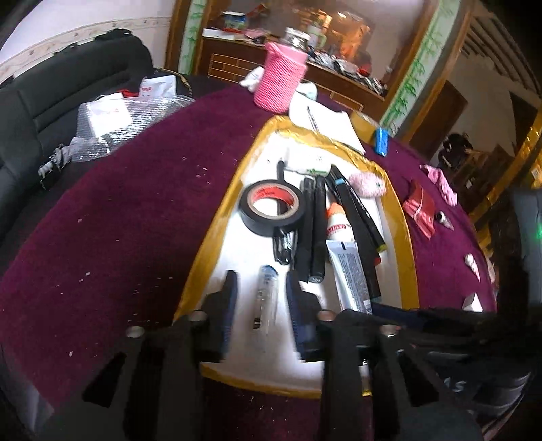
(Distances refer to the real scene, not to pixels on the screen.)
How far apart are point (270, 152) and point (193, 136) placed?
106 mm

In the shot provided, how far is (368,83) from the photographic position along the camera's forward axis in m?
0.914

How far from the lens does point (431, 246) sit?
27.7 centimetres

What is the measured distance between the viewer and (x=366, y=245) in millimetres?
188

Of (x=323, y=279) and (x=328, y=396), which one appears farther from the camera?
(x=323, y=279)

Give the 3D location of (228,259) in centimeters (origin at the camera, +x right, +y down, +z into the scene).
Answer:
(-2.6, 2.8, 16.1)

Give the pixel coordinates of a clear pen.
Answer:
(266,295)

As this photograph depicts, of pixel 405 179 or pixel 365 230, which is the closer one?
pixel 365 230

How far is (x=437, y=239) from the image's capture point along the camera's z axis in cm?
30.0

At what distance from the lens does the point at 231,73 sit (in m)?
1.037

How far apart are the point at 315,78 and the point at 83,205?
121.3 centimetres

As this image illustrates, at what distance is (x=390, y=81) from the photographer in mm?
864

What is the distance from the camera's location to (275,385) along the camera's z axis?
11.2 centimetres

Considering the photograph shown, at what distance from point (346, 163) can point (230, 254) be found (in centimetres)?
22.1

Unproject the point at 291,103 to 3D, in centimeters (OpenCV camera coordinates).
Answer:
(6.5, -25.6, 39.4)

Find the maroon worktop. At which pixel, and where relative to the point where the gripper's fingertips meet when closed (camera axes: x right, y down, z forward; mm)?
(119,221), offset (-125, -37, 24)

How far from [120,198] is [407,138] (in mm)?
1503

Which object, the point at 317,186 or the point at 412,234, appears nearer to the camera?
the point at 317,186

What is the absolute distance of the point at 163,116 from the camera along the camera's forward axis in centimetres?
73.0
